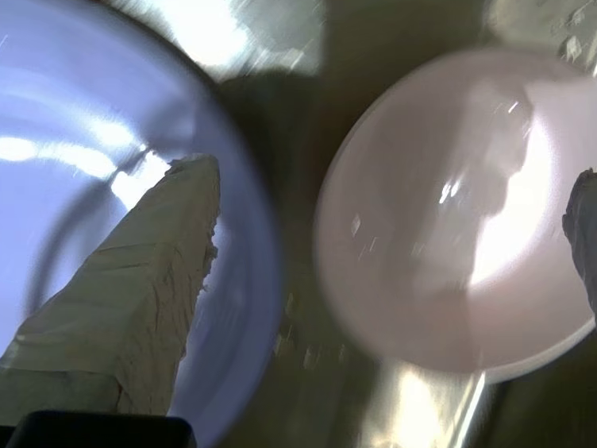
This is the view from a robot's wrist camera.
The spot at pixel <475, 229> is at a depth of 21.3 centimetres.
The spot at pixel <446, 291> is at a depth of 21.6 centimetres.
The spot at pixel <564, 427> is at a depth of 22.2 centimetres.
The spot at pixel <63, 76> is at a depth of 18.6 centimetres.
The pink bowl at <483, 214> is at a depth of 21.1 centimetres.
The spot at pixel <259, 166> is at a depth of 20.6 centimetres.
